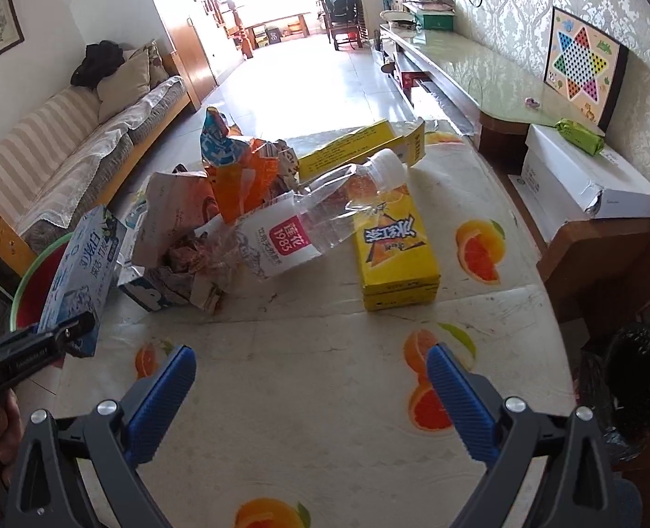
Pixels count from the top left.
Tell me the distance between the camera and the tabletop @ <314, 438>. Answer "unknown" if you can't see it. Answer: 16.9 cm.
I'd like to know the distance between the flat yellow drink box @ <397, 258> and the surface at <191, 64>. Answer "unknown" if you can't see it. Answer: 268.3 cm.
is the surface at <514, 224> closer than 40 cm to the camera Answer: Yes.
